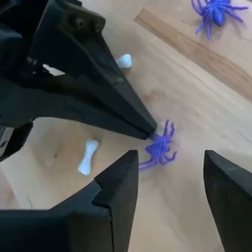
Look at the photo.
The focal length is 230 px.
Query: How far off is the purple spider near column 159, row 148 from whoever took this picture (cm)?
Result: ~13.6 cm
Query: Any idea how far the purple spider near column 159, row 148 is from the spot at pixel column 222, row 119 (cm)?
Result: ~4.1 cm
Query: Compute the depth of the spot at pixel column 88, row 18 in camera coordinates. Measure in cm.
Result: ~12.5 cm
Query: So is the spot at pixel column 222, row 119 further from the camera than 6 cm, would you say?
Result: yes
